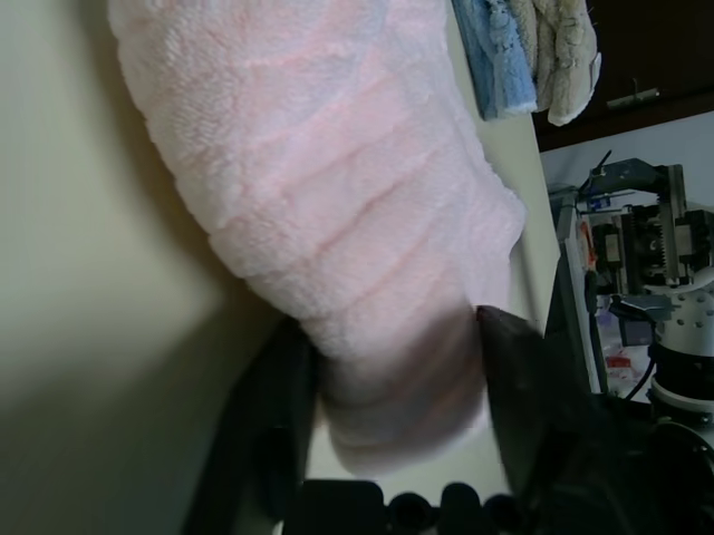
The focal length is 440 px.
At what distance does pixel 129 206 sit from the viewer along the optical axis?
92 millimetres

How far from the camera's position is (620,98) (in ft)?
5.90

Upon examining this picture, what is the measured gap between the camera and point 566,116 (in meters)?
0.39

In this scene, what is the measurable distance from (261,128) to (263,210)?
1.8 cm

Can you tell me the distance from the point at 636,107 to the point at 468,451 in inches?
79.31

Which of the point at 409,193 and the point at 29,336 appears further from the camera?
the point at 409,193

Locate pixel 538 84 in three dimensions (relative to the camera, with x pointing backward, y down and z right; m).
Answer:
(-0.381, -0.164, 0.158)

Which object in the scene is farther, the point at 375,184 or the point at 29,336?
the point at 375,184

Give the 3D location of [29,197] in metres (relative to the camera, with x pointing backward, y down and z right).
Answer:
(-0.075, -0.013, -0.056)

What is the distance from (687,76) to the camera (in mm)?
1679

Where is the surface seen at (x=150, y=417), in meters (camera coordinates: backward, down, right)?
(-0.094, 0.031, -0.044)

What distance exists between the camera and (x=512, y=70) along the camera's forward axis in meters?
0.36

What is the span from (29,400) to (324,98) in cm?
7.9

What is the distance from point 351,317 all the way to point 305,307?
0.42 inches

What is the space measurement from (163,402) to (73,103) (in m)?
0.06

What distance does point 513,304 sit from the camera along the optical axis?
0.42 meters

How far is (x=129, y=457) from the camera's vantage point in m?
0.09

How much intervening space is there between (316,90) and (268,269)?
0.04 m

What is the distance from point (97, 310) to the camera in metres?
0.08

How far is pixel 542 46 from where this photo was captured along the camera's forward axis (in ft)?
1.19
